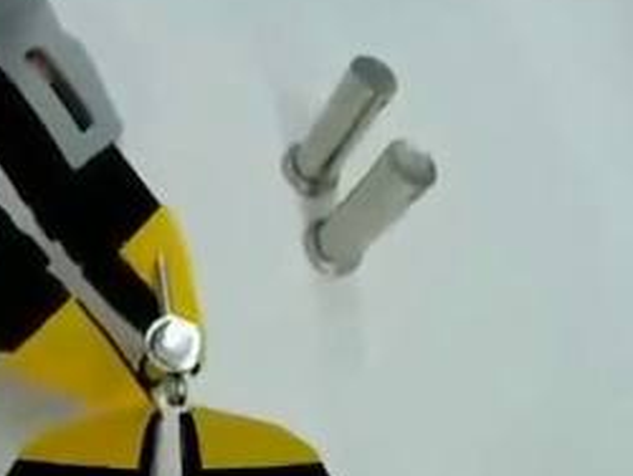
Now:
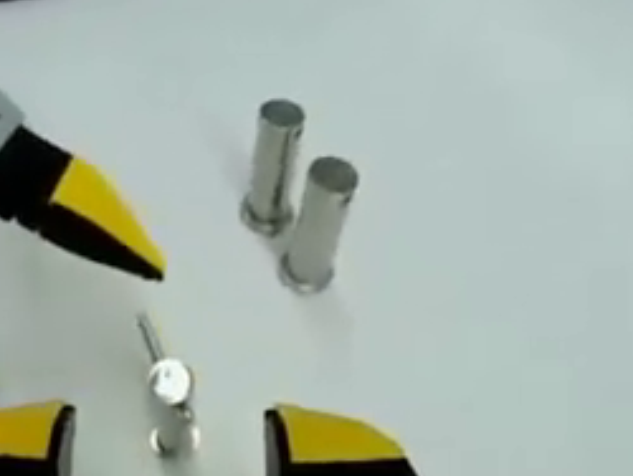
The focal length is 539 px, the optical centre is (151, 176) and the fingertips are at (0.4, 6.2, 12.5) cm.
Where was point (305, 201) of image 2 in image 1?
[367, 178]
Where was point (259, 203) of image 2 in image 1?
[308, 158]
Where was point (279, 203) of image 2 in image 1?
[330, 166]
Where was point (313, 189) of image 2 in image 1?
[384, 170]
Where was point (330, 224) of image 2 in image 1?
[385, 211]
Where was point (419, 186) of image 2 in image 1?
[463, 203]
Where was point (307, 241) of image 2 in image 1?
[350, 220]
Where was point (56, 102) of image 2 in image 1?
out of view
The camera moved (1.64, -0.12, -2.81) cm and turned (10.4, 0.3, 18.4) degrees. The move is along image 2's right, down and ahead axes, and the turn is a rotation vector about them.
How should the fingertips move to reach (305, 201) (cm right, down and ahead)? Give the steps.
In image 1: (367, 178)
Lens distortion: too large to triangulate
Depth by eye ≈ 20.0 cm
Right of the camera ≈ 5.9 cm
Down from the camera ≈ 0.9 cm
Offset = (right, down, depth) − fingertips = (5.9, 0.9, 20.0) − (0.4, 6.2, 12.5) = (5.5, -5.3, 7.5) cm
Between the fingers? no
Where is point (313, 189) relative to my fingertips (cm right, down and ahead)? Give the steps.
In image 1: (384, 170)
Lens distortion: too large to triangulate
Depth by eye ≈ 19.1 cm
Right of the camera ≈ 5.9 cm
Down from the camera ≈ 0.5 cm
Offset = (right, down, depth) − fingertips = (5.9, 0.5, 19.1) − (0.4, 6.2, 12.5) = (5.5, -5.7, 6.6) cm
Between the fingers? no
